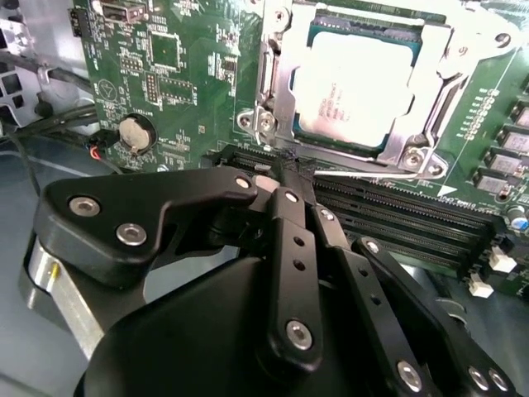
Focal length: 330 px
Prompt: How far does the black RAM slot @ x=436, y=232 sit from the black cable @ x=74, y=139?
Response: 246 mm

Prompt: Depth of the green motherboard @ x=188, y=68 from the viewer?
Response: 162 mm

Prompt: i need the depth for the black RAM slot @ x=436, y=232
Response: 167 mm

